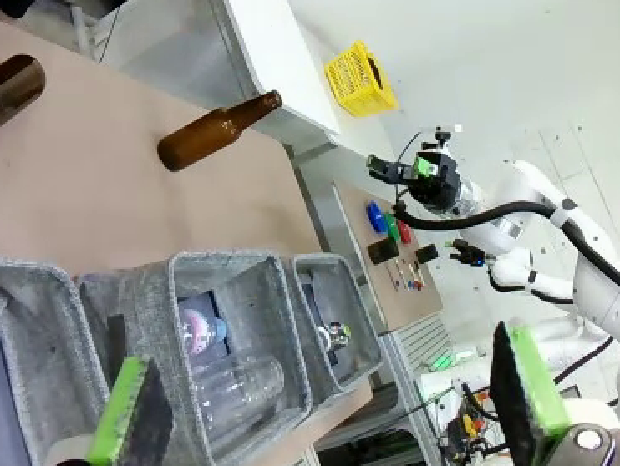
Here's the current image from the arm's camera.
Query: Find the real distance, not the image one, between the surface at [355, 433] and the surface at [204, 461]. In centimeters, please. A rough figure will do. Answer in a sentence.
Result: The surface at [204, 461] lies at a distance from the surface at [355, 433] of about 170 cm.
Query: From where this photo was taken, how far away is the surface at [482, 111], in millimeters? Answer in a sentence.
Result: The surface at [482, 111] sits 3304 mm from the camera.
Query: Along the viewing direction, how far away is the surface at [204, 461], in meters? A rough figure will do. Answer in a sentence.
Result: The distance from the camera to the surface at [204, 461] is 0.52 m.
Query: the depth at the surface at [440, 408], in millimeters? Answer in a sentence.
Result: The camera is separated from the surface at [440, 408] by 2030 mm.
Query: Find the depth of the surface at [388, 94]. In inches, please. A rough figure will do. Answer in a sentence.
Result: The distance from the camera to the surface at [388, 94] is 100 in.
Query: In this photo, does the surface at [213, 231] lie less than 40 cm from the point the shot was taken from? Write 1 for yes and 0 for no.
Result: 0
